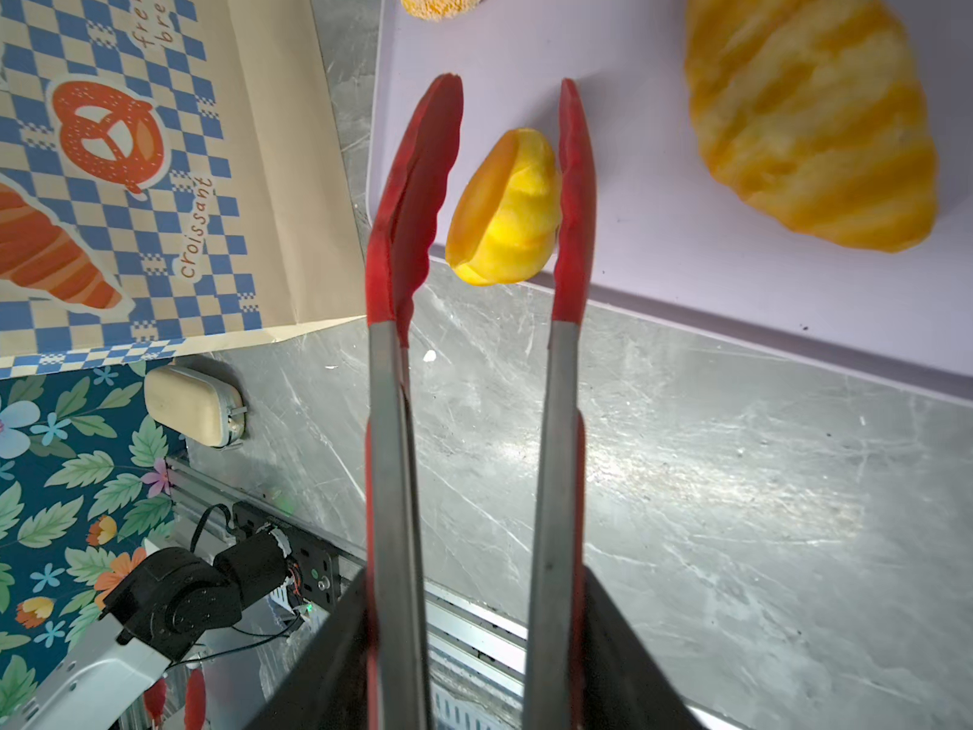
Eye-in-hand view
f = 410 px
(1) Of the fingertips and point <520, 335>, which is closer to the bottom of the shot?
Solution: The fingertips.
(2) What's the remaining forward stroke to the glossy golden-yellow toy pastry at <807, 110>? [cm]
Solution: Approx. 10.8 cm.
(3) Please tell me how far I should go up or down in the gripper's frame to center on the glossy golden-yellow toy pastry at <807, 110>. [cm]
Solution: 9.5 cm up.
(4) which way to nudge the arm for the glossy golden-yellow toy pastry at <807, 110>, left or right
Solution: Right.
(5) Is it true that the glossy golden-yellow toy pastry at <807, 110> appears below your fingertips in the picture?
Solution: No.
